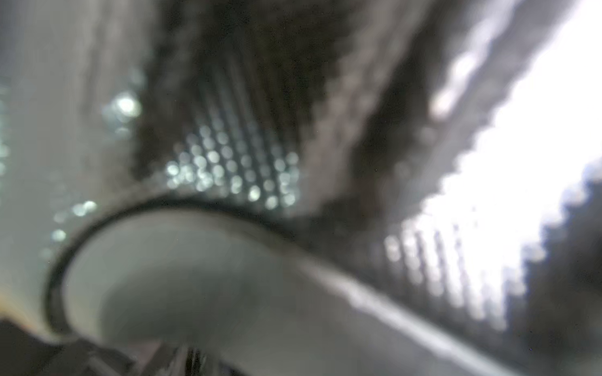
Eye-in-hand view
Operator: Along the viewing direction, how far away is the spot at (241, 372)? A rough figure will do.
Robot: 0.07 metres
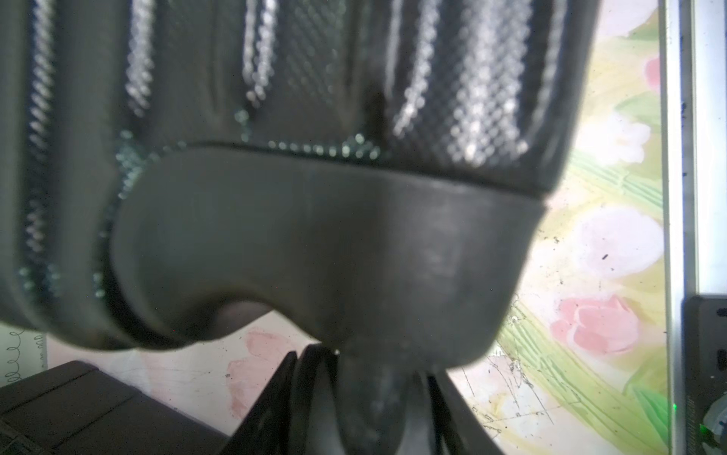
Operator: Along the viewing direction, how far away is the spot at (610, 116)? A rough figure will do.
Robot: 0.22 metres
